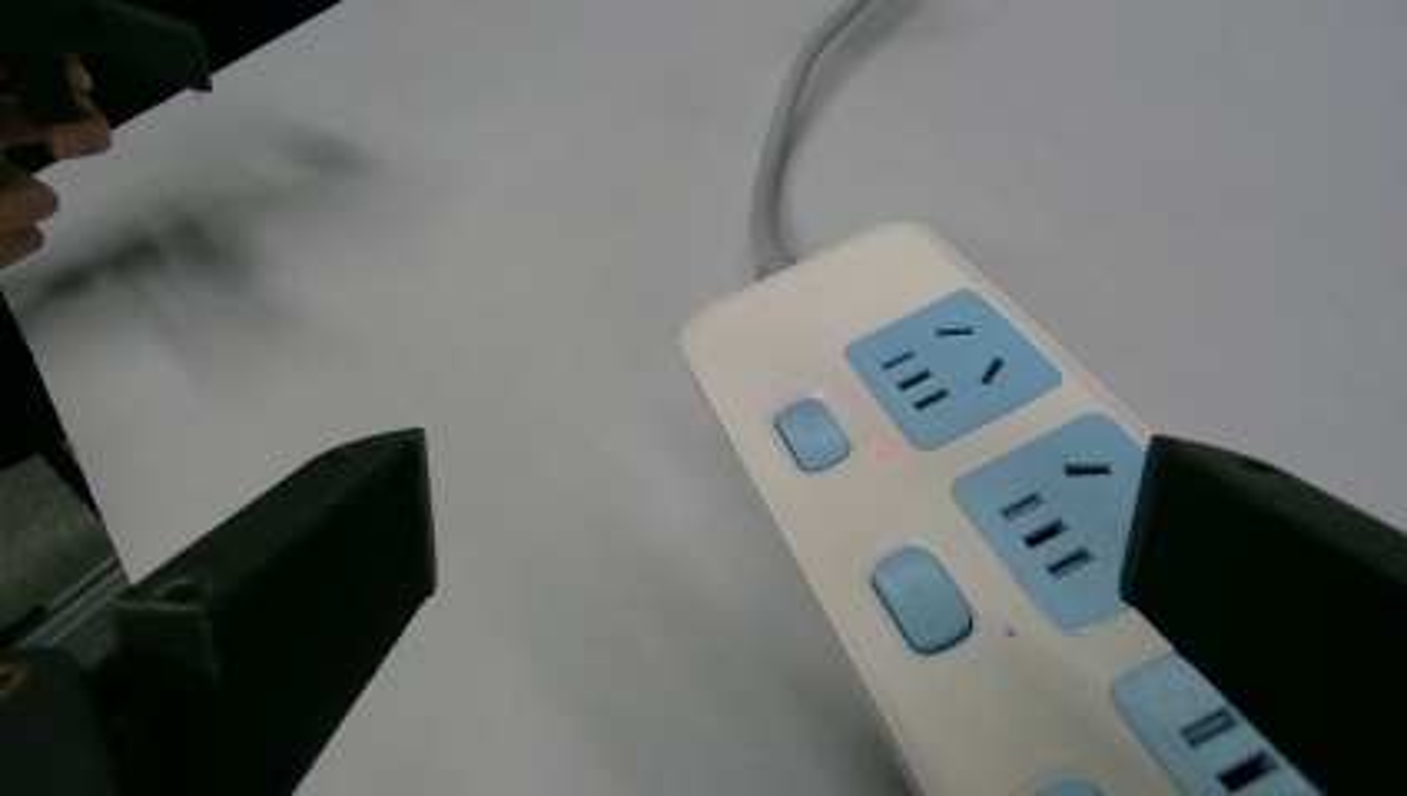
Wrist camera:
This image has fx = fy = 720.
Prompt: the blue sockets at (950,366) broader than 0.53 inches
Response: yes

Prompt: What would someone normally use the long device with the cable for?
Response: It is normally used to supply mains power to several electrical devices from one outlet.

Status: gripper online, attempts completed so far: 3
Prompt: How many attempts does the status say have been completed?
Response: The status says 3 attempts have been completed.

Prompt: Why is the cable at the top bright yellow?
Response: It isn't yellow; the cable is grey.

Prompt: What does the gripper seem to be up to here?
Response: It seems to be reaching toward a power strip, perhaps to press a switch or handle it.

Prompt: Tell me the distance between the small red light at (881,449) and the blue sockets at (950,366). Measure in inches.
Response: about 1.0 inches

